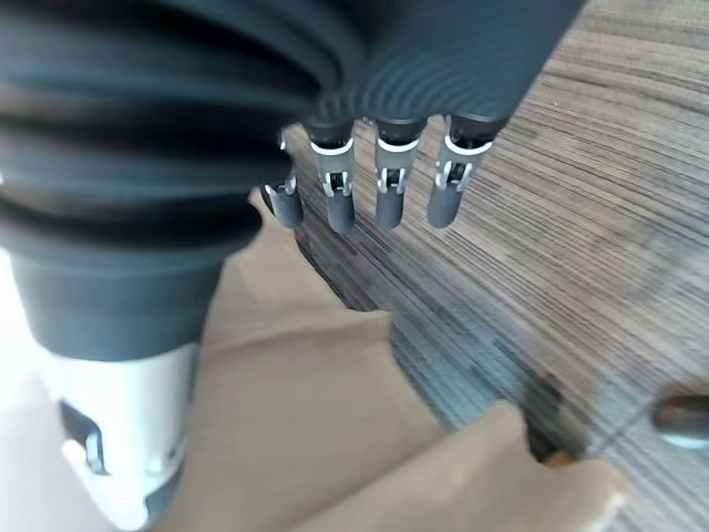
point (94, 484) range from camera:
0.075 metres.
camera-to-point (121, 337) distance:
0.063 metres.
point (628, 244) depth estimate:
0.451 metres.
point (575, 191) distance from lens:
0.499 metres.
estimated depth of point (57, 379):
0.067 metres.
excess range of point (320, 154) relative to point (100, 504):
0.062 metres.
